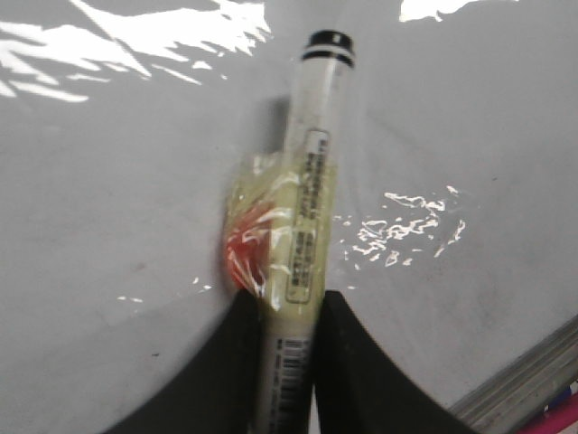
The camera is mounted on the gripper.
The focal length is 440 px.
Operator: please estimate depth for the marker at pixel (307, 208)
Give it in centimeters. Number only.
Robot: 10.3
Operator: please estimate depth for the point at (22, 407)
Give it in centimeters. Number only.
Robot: 10.1
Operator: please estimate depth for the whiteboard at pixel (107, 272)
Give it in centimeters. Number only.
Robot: 10.6
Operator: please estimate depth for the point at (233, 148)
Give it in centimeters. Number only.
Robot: 11.8
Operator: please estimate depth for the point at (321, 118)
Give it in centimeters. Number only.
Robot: 10.5
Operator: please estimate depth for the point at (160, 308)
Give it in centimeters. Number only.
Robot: 11.2
